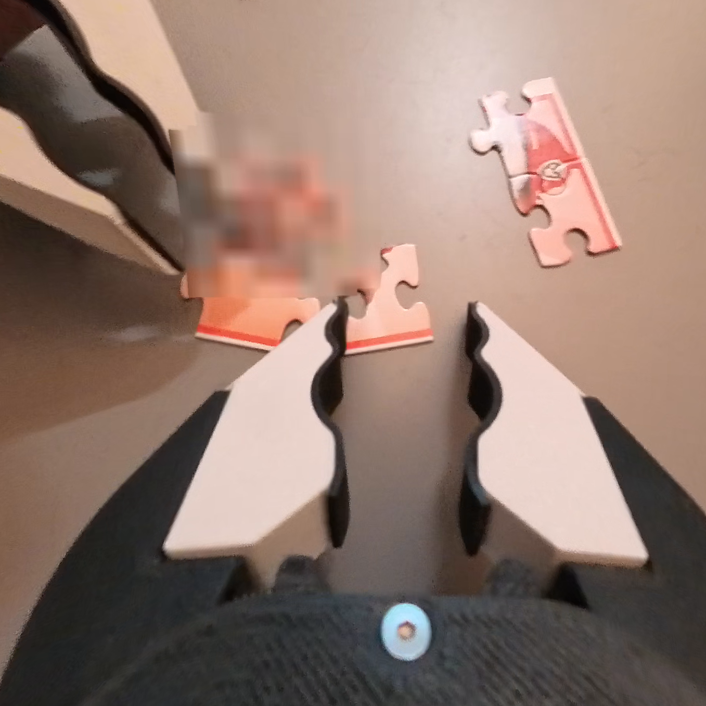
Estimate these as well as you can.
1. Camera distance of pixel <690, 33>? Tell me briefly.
The range from the camera to pixel <690, 33> is 161 millimetres.
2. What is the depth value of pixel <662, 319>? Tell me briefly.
Pixel <662, 319> appears at a camera distance of 144 millimetres.
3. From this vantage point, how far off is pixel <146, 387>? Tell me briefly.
From where the picture was taken, pixel <146, 387> is about 166 millimetres away.
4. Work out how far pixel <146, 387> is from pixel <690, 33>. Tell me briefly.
distance from pixel <146, 387> to pixel <690, 33> is roughly 270 millimetres
